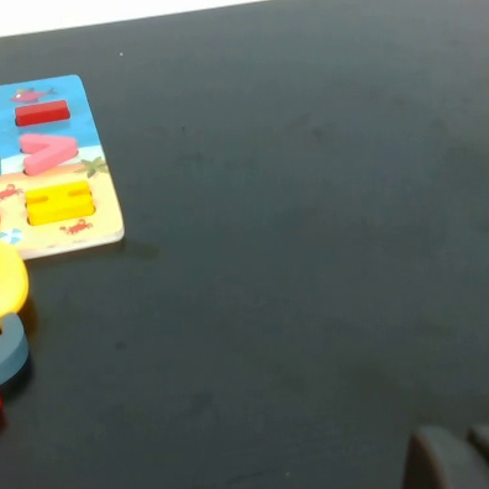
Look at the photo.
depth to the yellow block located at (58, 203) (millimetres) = 370
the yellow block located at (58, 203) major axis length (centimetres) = 3.2
